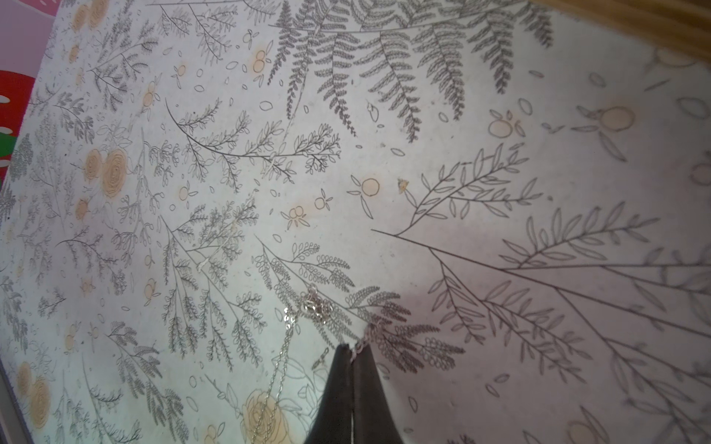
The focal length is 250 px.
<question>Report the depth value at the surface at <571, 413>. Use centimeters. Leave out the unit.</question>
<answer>8.0</answer>
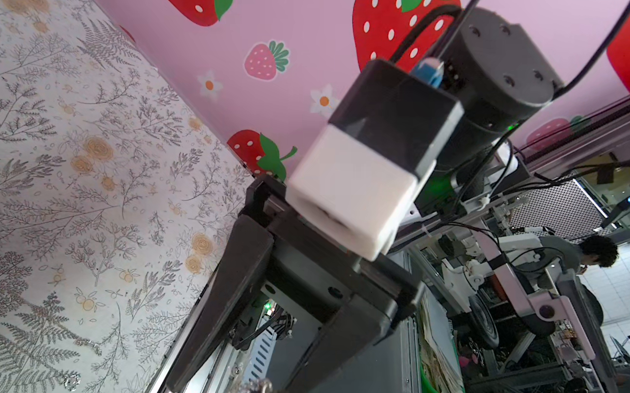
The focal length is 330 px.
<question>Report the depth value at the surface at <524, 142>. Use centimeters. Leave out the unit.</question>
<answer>66.3</answer>
